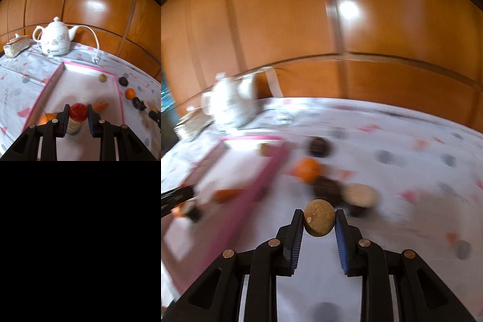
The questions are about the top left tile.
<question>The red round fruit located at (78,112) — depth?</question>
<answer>roughly 9.8 cm</answer>
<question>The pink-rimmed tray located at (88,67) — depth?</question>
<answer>roughly 25.4 cm</answer>
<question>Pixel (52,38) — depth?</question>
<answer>roughly 27.3 cm</answer>
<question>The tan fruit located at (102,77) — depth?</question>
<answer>roughly 23.7 cm</answer>
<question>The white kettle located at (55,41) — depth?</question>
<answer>roughly 28.2 cm</answer>
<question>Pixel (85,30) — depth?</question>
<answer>roughly 37.6 cm</answer>
